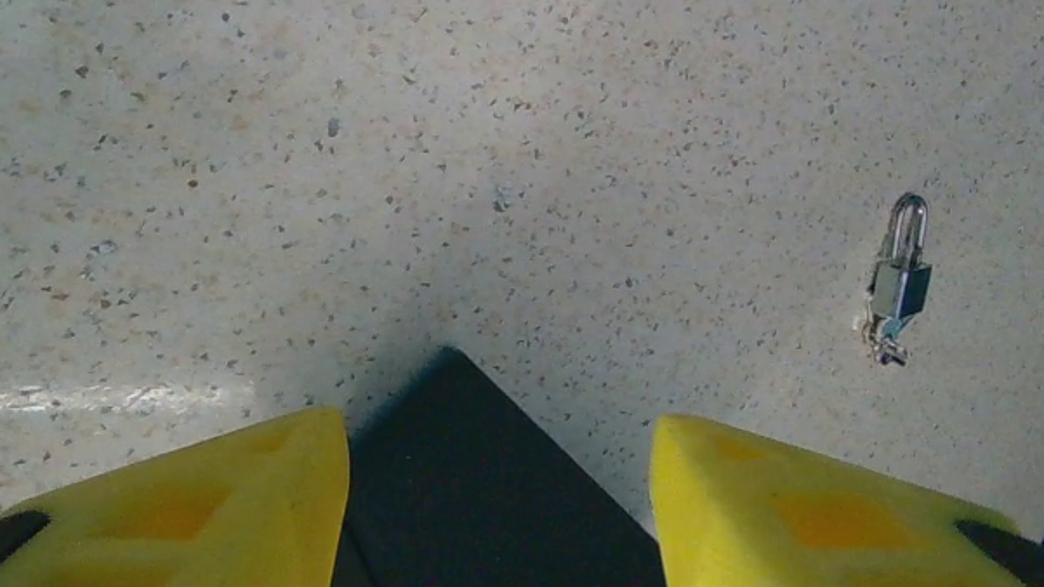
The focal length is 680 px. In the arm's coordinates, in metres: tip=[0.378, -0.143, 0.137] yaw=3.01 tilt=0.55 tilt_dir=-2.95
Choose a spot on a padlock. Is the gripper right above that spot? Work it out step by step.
Padlock: pixel (898, 280)
Where the gripper would land: (286, 206)
Error right in the picture ≈ 0.303 m
Error up in the picture ≈ -0.083 m
Picture right, in the arm's axes = (cos(yaw), sin(yaw)) = (cos(3.01), sin(3.01)) = (-0.991, 0.131)
Picture up, in the arm's axes = (-sin(yaw), cos(yaw)) = (-0.131, -0.991)
Move = error right · picture right + error up · picture up = 0.303 · (-0.991, 0.131) + (-0.083) · (-0.131, -0.991) = (-0.289, 0.122) m
Goal = tip + move = (0.378, -0.143) + (-0.289, 0.122) = (0.089, -0.021) m
Length of the move = √((-0.289)² + 0.122²) = 0.314 m
Lined up (within 0.02 m)? 0.314 ≥ 0.02, so no
